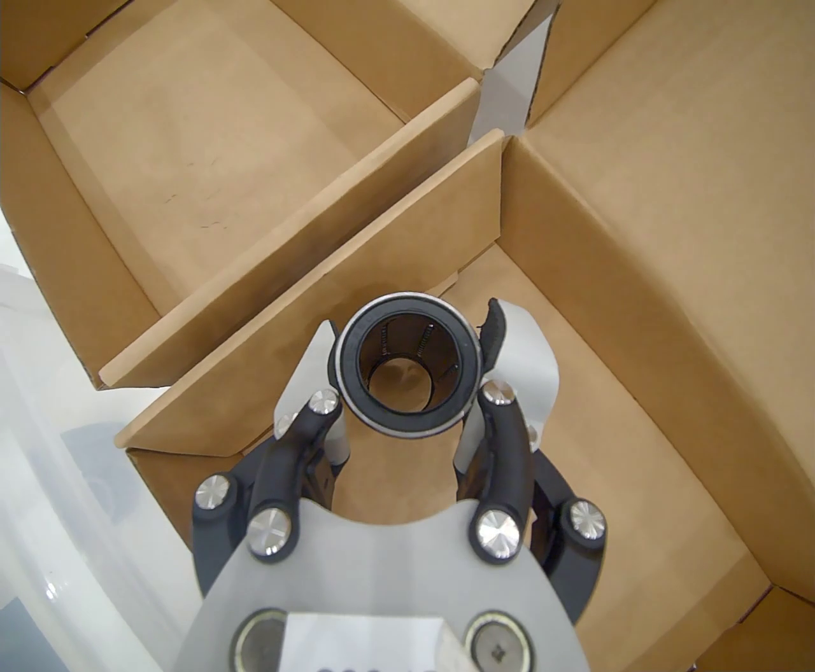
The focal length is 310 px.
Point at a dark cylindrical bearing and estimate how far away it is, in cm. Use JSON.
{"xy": [417, 328], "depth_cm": 11.6}
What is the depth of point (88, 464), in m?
0.18
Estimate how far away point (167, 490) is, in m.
0.12
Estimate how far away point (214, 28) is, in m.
0.21
